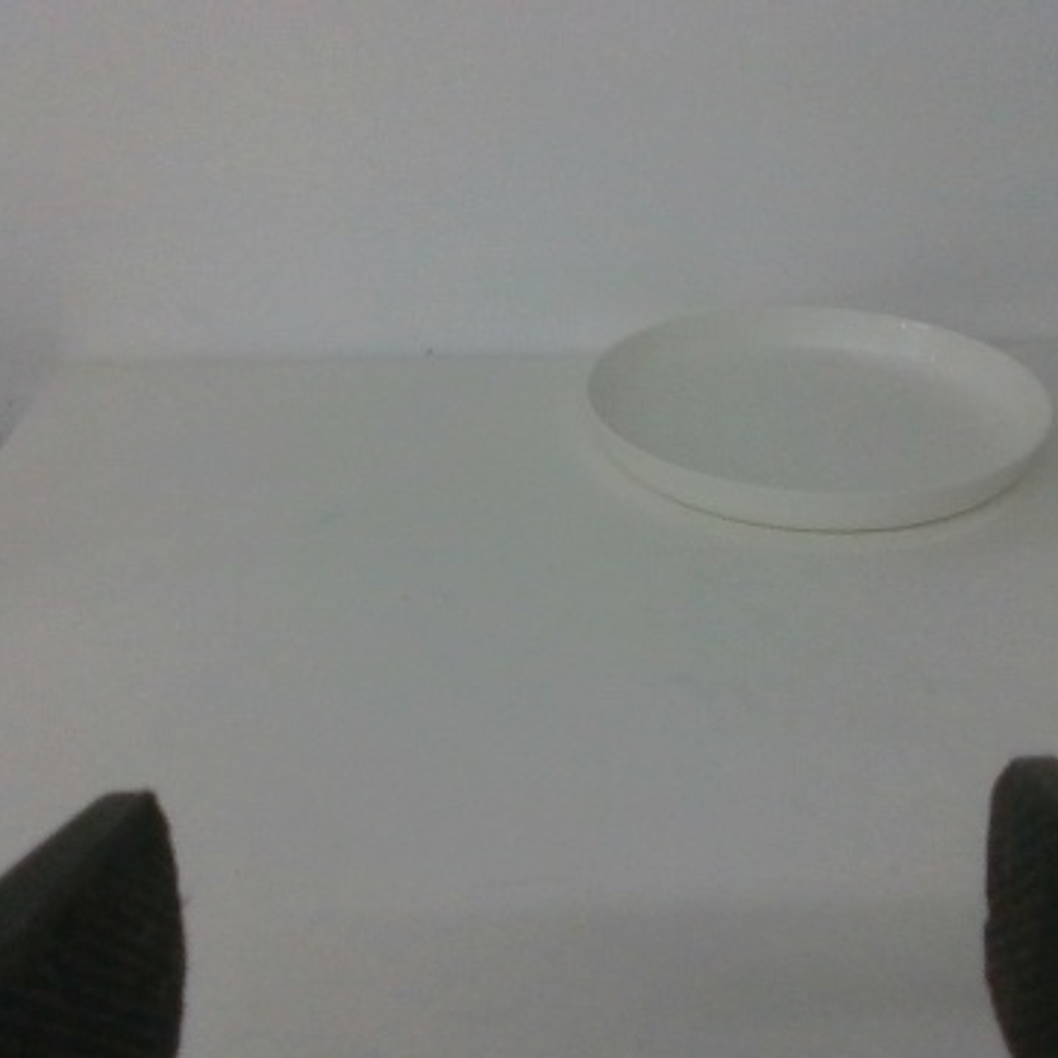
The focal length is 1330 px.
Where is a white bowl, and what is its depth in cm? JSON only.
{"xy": [797, 415], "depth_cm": 56.4}
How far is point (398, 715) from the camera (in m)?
0.397
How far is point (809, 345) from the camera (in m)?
0.617
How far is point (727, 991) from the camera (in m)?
0.303
